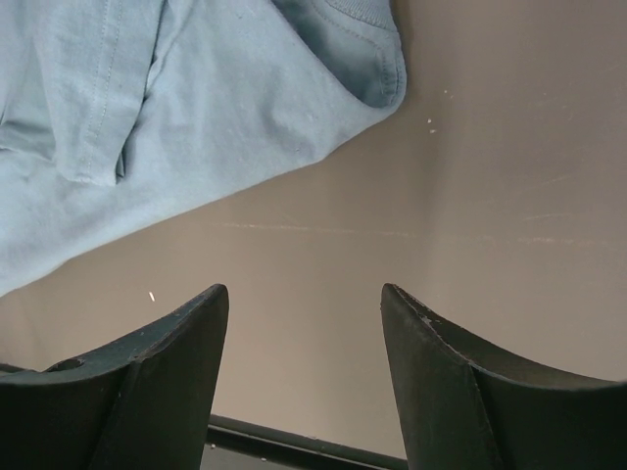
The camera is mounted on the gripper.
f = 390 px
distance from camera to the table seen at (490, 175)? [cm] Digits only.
18.8
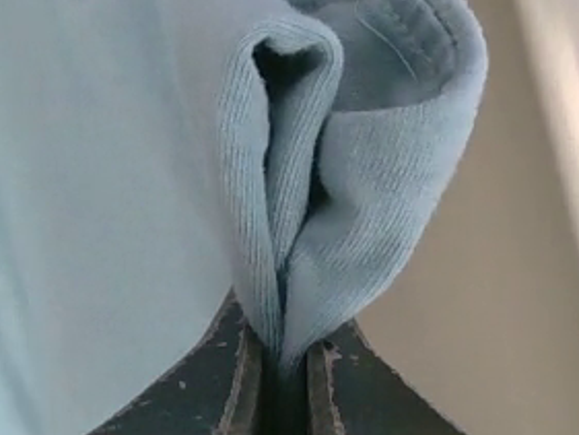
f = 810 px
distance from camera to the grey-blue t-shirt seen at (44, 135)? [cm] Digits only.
27.5
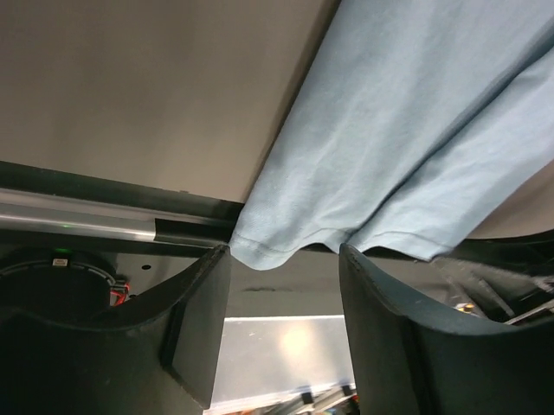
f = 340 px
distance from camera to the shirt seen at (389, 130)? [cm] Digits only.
20.2
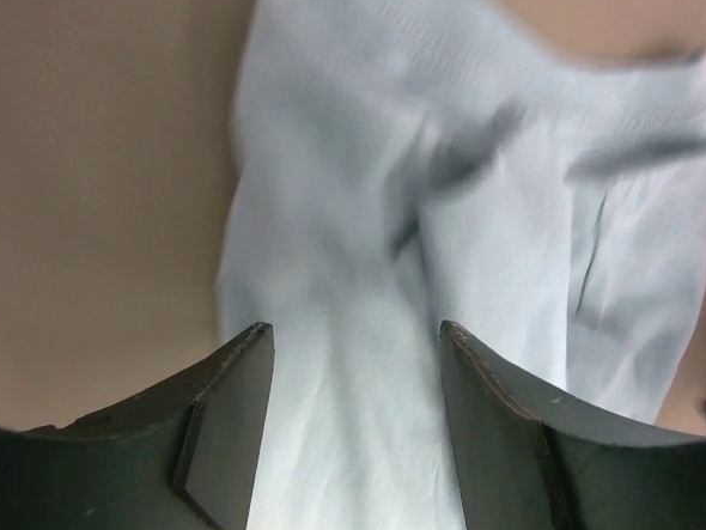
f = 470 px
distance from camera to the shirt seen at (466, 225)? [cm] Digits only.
15.4
